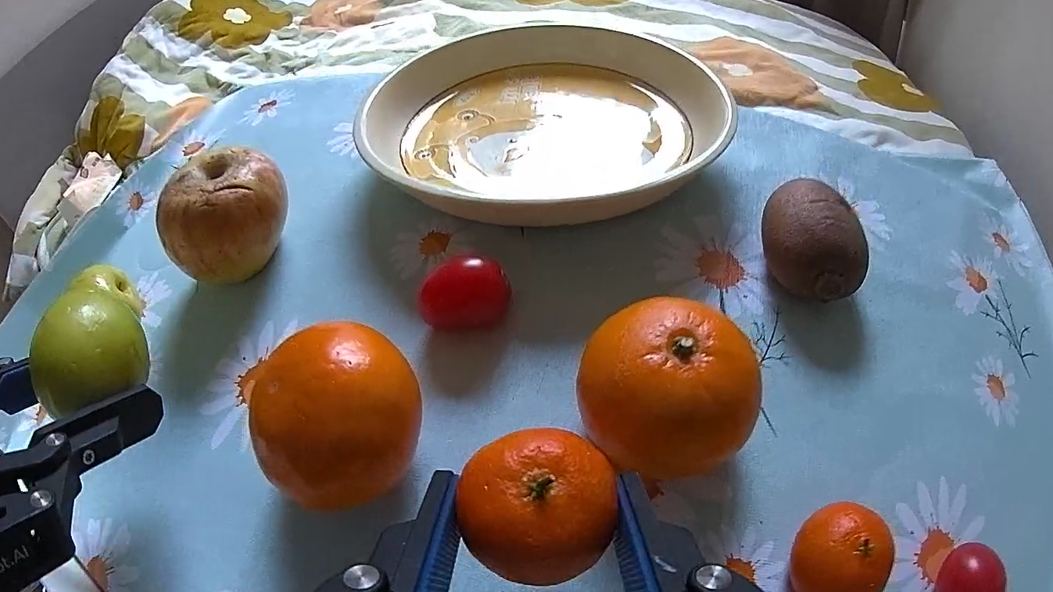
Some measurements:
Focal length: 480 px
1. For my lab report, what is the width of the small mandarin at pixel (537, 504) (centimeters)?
4 centimeters
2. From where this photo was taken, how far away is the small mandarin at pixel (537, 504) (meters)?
0.10 meters
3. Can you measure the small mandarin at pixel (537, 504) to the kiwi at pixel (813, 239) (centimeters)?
15 centimeters
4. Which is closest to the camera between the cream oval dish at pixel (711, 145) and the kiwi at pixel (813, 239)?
the kiwi
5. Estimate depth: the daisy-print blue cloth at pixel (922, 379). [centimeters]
16 centimeters
